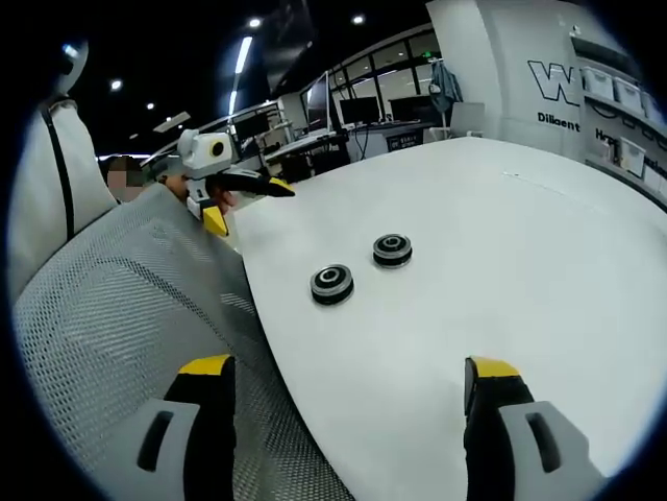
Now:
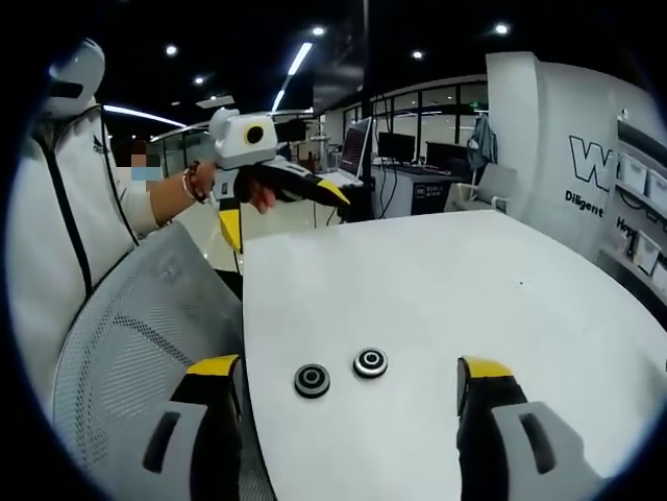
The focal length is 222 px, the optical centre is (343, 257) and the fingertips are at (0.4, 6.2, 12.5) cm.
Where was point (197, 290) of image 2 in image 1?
[190, 245]
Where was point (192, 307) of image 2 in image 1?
[186, 257]
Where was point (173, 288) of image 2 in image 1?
[163, 241]
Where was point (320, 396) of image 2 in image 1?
[343, 296]
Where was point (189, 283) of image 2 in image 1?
[180, 238]
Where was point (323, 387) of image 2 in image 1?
[344, 284]
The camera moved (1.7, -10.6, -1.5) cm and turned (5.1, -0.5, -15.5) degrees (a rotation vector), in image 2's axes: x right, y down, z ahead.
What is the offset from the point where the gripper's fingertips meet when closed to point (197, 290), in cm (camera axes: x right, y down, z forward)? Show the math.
Match in image 1: (190, 245)
Lens distortion: too large to triangulate
Estimated depth ≈ 27.6 cm
Right of the camera ≈ -21.7 cm
Down from the camera ≈ 5.0 cm
From the fingertips = (right, down, depth) − fingertips = (-21.7, 5.0, 27.6) − (0.4, 6.2, 12.5) = (-22.1, -1.2, 15.1) cm
Would closing now pinch that exact spot? no
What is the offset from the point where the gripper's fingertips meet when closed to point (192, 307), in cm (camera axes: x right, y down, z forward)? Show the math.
Match in image 1: (186, 257)
Lens distortion: too large to triangulate
Estimated depth ≈ 24.8 cm
Right of the camera ≈ -20.8 cm
Down from the camera ≈ 6.9 cm
From the fingertips = (right, down, depth) − fingertips = (-20.8, 6.9, 24.8) − (0.4, 6.2, 12.5) = (-21.2, 0.7, 12.3) cm
Would closing now pinch that exact spot? no
